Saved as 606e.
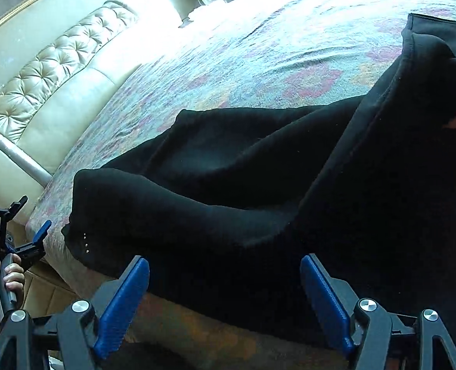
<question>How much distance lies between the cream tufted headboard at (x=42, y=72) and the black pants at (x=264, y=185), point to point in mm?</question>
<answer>roughly 1389 mm</answer>
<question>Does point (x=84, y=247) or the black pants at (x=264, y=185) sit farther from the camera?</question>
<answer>point (x=84, y=247)</answer>
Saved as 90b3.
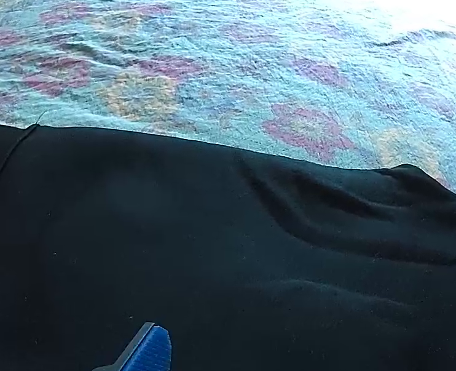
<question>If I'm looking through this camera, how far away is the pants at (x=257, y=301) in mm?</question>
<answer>roughly 181 mm</answer>
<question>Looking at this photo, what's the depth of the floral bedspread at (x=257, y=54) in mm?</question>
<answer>roughly 407 mm</answer>
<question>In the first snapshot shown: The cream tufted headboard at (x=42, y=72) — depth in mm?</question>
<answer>roughly 892 mm</answer>
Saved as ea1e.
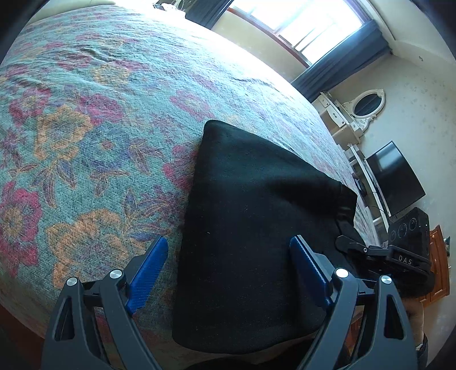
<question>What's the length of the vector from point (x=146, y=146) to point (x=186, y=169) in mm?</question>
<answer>roughly 49 mm</answer>
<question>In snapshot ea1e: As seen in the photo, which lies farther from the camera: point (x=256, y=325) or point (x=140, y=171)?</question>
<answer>point (x=140, y=171)</answer>
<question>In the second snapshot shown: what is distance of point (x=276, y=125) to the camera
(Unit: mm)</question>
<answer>roughly 310 mm</answer>
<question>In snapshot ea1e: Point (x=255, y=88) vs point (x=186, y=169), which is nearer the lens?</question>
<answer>point (x=186, y=169)</answer>
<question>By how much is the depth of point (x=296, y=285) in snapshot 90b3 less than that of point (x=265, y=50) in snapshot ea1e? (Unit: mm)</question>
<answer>2123 mm</answer>
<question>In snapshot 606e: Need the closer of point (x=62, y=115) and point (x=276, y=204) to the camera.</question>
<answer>point (x=276, y=204)</answer>
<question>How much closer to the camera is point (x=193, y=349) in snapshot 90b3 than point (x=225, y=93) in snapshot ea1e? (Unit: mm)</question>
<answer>198 mm</answer>
